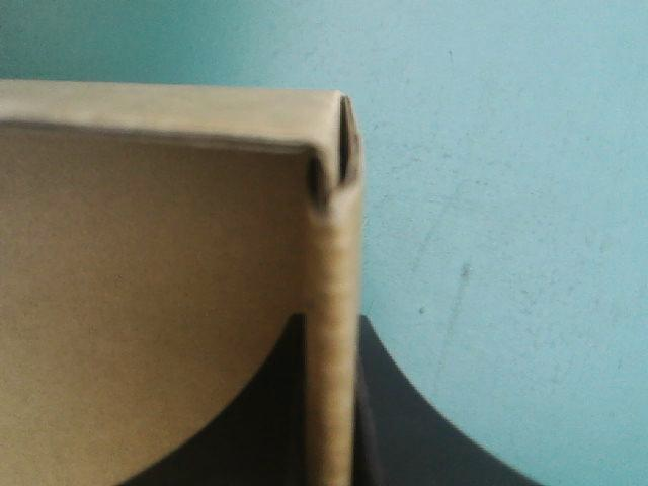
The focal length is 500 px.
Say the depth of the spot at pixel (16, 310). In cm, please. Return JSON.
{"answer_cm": 16.7}

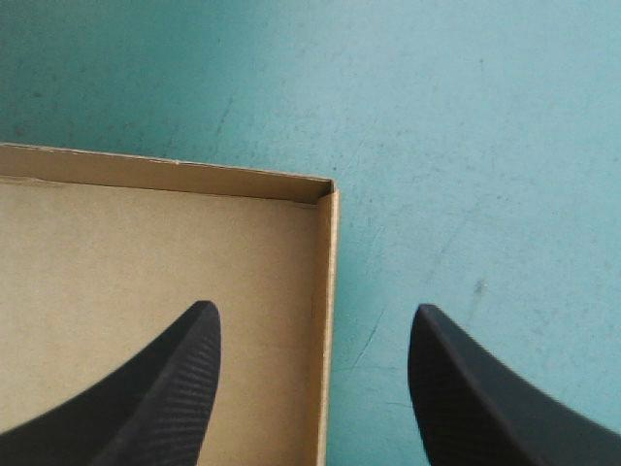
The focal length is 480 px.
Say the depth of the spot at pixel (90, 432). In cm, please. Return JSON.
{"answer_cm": 6.6}

